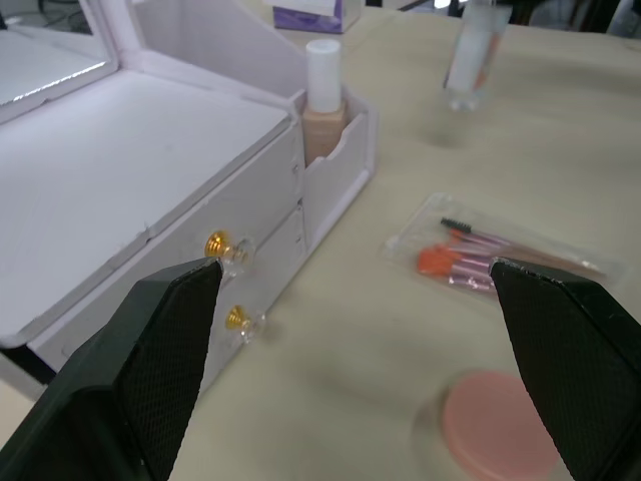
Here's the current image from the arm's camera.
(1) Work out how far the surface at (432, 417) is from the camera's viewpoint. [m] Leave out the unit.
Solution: 0.213
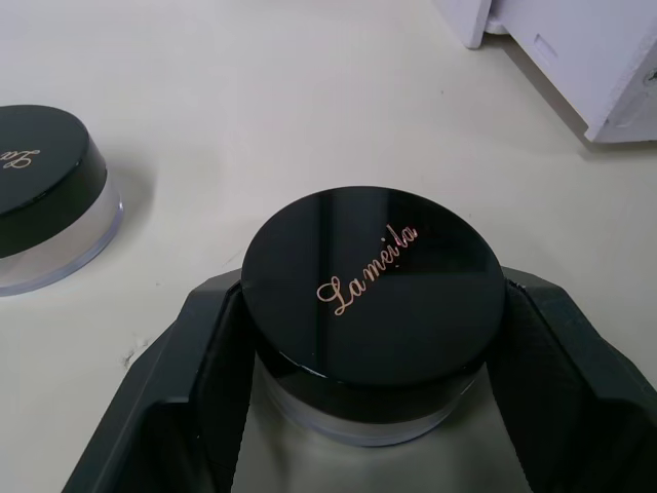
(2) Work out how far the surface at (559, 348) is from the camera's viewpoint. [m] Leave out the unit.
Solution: 0.062
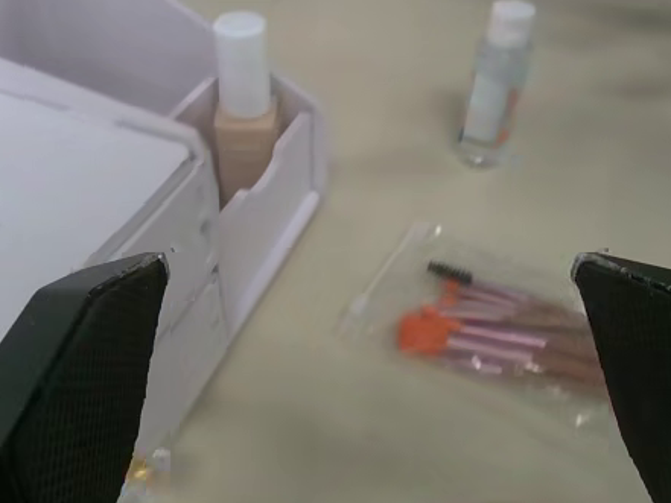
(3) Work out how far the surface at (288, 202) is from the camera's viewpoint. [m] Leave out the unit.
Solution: 0.316
